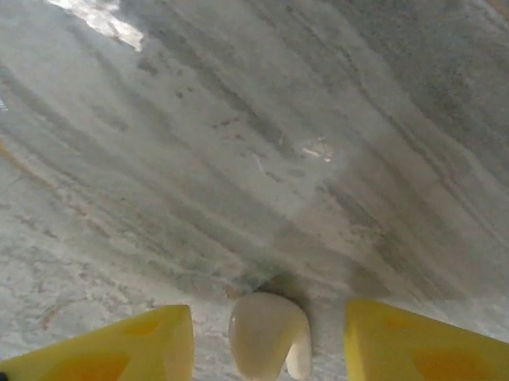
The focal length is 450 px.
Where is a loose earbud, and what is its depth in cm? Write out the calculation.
Position in the image: (265, 341)
Endpoints: (230, 343), (310, 334)
Size in the image = sqrt((310 - 230)^2 + (343 - 334)^2) = 81 px
Real size ≈ 1.8 cm
Depth = focal length * real size / size in the image = 450 * 1.8 / 81 = 10.0 cm
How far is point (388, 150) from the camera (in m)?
0.074
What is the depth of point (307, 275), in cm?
9.4
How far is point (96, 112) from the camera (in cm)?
7.5
